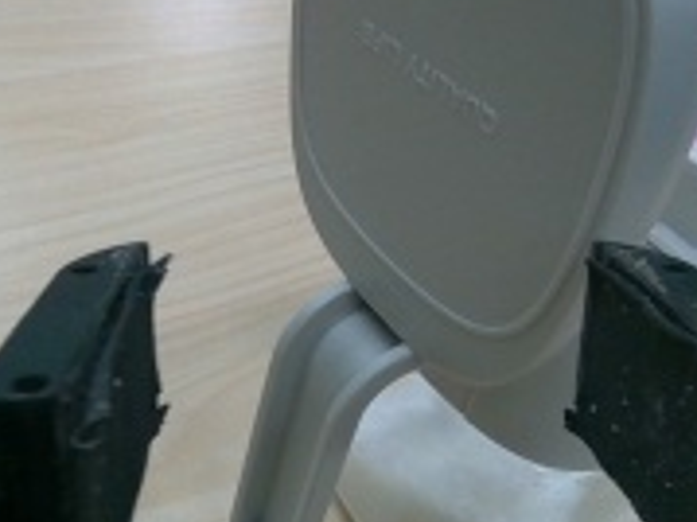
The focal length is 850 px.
1. What distance is the point at 247,336 from the camera at (centimetres)? Answer in a sentence.
The camera is 27.8 cm from the point at 247,336.
2. Which is further into the scene, the point at 348,368 or the point at 531,364? Answer in a sentence.
The more distant is the point at 348,368.
3. The point at 531,364 from the point at 628,333, distance (centimetres)? Tell me briefly.
Somewhere around 4.1 cm.
4. Compute the depth of the point at 375,457 in camera coordinates. Give it in centimetres. Tell me briefly.
Close to 23.9 cm.
5. If I'm looking through this camera, how far away is the point at 44,87 (centimetres)? Tell me briefly.
Approximately 38.3 cm.
6. Does the point at 628,333 appear deeper in the image than the point at 387,114? (Y/N)
N.
7. How far is the point at 387,114 located from the point at 348,368 (centimetres)? Tell me briefly.
approx 4.7 cm
